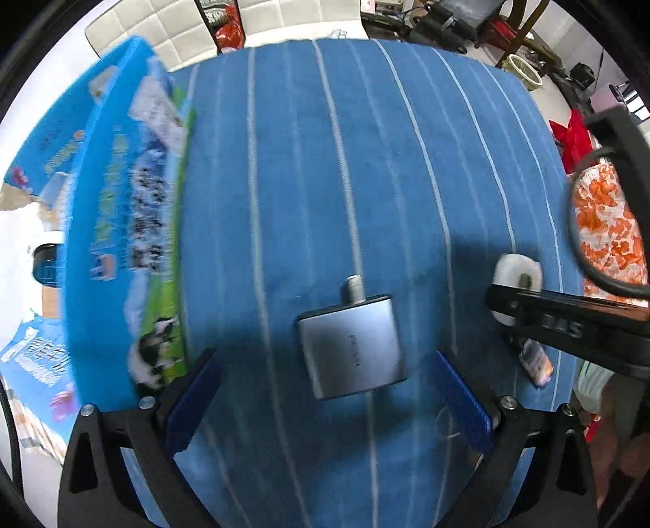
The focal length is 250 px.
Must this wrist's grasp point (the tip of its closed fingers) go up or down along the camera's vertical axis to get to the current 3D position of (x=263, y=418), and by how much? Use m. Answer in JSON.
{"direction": "down", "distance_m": 0.072}

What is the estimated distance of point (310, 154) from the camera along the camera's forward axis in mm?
170

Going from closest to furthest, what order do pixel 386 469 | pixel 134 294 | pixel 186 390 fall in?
pixel 186 390, pixel 134 294, pixel 386 469

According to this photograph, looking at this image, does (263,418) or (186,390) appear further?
(263,418)

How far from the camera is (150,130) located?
4.33 inches

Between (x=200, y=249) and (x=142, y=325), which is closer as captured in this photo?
(x=142, y=325)

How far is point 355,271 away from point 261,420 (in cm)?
13.1

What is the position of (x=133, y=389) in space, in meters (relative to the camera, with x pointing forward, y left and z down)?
(0.094, 0.104, 0.060)

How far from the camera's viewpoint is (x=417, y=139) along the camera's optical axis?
0.169 meters

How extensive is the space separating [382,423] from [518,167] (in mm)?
255

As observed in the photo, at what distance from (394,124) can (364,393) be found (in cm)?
20.8

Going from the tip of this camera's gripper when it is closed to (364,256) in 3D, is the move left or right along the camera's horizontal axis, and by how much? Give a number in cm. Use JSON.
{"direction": "right", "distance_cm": 2.5}

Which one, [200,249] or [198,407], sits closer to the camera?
[198,407]

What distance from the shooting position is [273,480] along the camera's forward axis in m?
0.159

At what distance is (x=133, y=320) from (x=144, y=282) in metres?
0.025

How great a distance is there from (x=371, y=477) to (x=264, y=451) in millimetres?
92

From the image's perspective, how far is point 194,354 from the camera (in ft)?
0.539

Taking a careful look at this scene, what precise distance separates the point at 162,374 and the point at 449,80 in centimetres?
35.0

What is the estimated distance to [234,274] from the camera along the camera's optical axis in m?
0.167

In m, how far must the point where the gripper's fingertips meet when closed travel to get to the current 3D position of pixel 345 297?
0.043

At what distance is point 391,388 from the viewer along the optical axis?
16.2cm

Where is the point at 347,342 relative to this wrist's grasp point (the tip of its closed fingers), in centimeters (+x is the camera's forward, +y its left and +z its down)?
(0.7, -1.2, 0.2)

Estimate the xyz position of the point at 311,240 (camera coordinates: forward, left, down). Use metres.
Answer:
(0.167, 0.010, -0.025)

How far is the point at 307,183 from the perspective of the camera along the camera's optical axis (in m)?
0.169

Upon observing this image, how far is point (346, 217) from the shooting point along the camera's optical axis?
16.8 cm

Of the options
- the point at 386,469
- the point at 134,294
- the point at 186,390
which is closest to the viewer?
the point at 186,390

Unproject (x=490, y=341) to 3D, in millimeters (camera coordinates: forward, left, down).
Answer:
(163, -130, 51)
